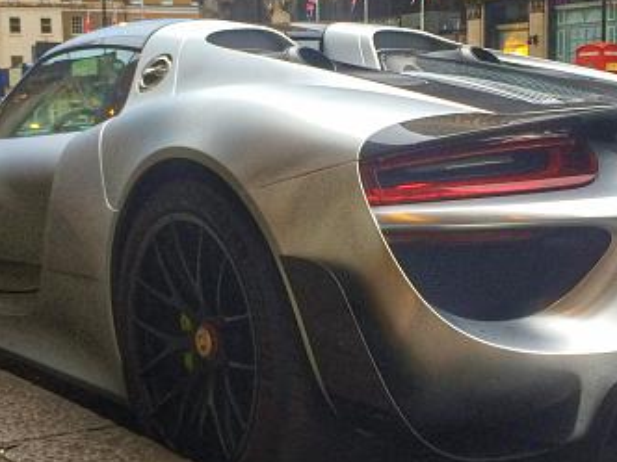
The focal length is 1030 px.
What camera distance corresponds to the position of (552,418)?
209 centimetres

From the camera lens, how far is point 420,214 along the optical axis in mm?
2104

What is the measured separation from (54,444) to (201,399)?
1.52 feet

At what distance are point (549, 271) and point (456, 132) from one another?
1.16 ft

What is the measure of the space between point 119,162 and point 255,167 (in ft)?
2.06

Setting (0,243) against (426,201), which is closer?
(426,201)

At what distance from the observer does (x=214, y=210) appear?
8.25 ft

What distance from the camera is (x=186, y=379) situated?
2.70 meters

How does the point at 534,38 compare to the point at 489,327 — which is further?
the point at 534,38

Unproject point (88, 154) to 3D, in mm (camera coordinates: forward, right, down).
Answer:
(3055, -640, -223)

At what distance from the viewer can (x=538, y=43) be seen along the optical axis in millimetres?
34054

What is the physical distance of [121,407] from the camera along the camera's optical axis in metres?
3.45

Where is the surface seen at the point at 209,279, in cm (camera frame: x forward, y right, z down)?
(258, -24, 12)

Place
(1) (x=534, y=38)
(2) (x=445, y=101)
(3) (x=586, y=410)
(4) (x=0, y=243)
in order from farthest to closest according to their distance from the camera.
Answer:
1. (1) (x=534, y=38)
2. (4) (x=0, y=243)
3. (2) (x=445, y=101)
4. (3) (x=586, y=410)

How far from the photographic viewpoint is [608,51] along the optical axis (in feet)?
88.6

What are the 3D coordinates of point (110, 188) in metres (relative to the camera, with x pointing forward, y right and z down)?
(2.91, -0.55, -0.12)

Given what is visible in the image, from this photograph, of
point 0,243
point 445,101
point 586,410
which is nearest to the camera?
point 586,410

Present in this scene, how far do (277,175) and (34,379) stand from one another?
190cm

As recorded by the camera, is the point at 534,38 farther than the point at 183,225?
Yes

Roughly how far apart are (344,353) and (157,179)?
84 centimetres

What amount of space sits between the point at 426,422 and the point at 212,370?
68 centimetres

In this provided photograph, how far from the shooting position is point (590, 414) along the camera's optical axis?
2.08 m

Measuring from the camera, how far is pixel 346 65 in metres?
2.90
